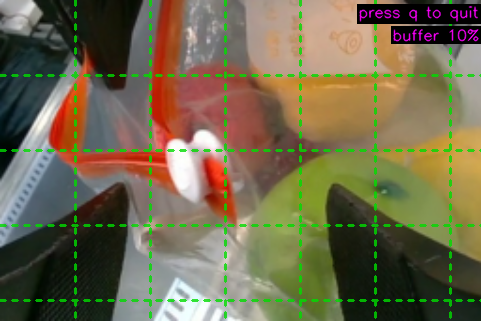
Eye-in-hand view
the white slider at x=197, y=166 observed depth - 154 millimeters
